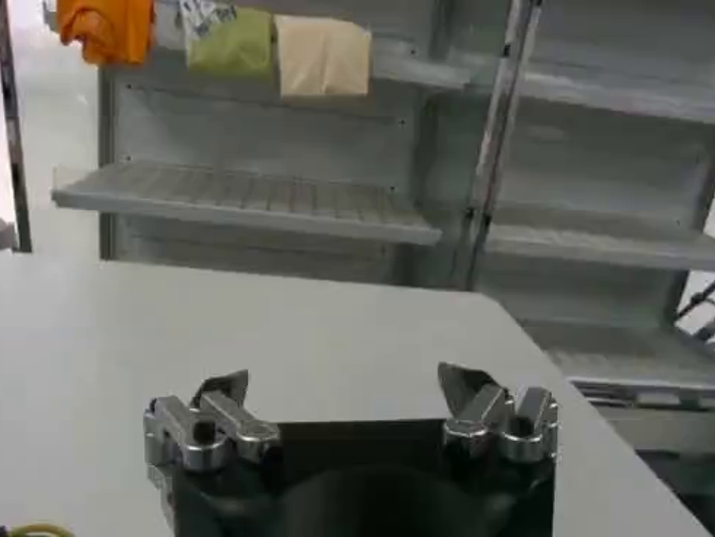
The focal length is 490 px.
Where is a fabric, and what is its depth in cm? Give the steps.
Pixel: (324, 45)
Edges: (279, 56), (369, 56)
Span in the image = 369 - 279 = 90 px
Physical span ≈ 18.9 cm
Depth = focal length * physical span / span in the image = 490 * 18.9 / 90 = 102.9 cm
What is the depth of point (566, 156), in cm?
148.8
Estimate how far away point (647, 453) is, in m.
1.31
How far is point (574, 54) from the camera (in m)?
1.38
